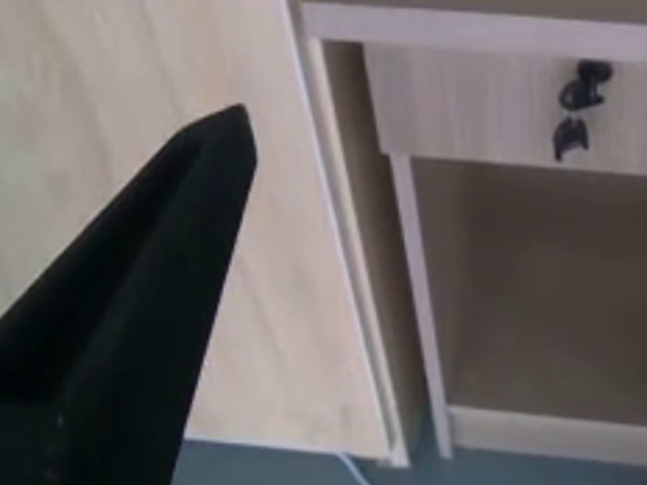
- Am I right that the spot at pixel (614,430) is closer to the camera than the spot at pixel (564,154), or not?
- No
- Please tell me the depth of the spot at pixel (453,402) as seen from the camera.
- Roughly 0.987 meters
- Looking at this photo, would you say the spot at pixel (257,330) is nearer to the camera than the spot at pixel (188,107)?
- No
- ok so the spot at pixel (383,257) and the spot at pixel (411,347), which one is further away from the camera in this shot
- The spot at pixel (411,347)
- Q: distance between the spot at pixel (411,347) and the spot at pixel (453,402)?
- Roughly 0.091 meters
